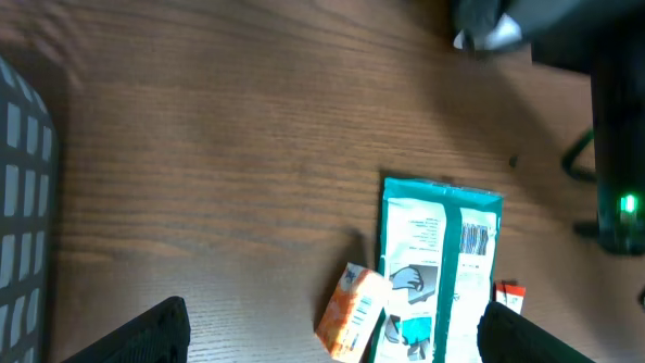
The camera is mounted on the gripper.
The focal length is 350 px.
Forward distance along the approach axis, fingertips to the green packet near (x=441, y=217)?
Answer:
9.0 inches
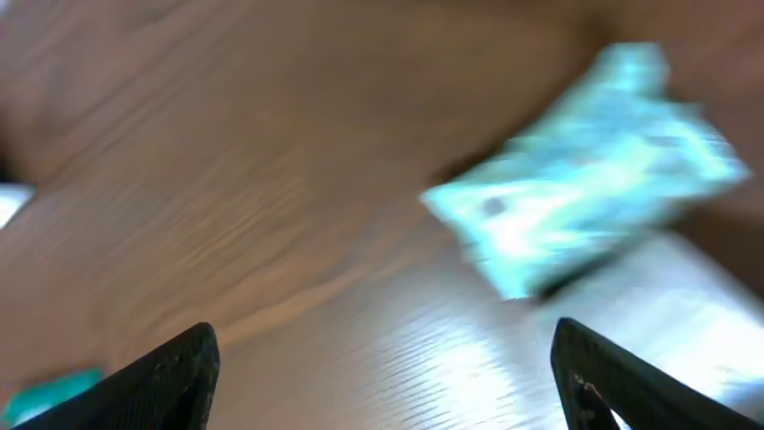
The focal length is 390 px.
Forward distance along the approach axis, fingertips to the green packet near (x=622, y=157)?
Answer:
4.6 inches
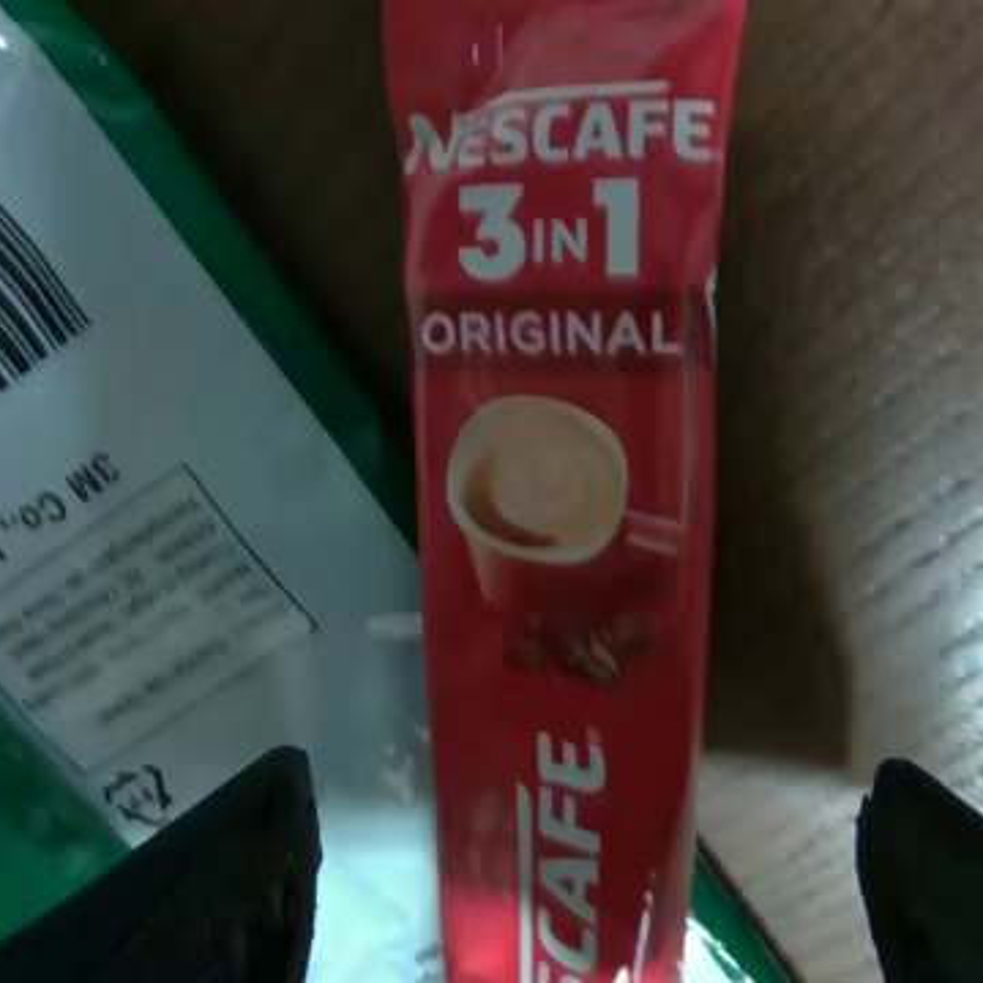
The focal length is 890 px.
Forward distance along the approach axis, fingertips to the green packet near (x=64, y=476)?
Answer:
0.4 inches
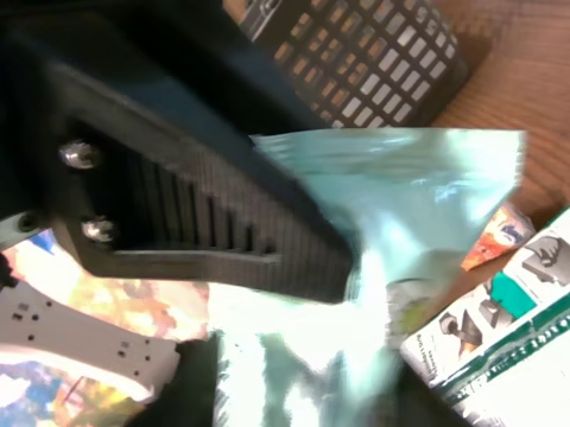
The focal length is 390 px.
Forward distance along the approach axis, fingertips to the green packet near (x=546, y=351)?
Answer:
5.6 inches
